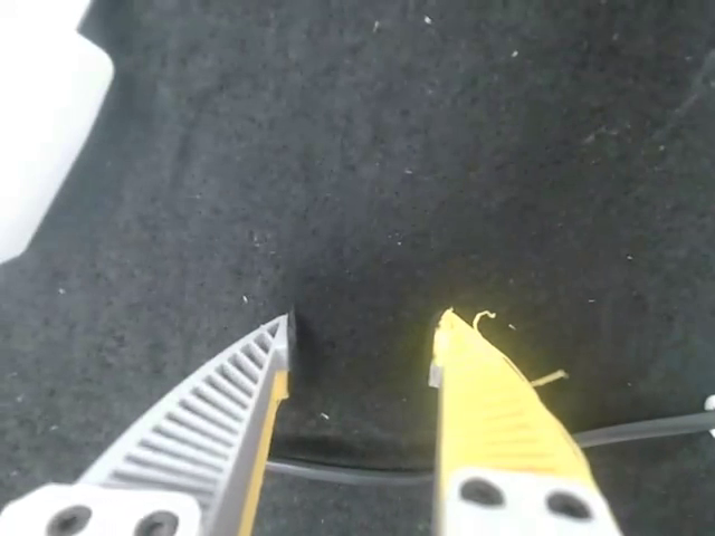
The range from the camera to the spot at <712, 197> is five inches.
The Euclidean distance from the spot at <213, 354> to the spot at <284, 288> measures one inch.
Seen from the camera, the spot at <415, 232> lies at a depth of five inches.
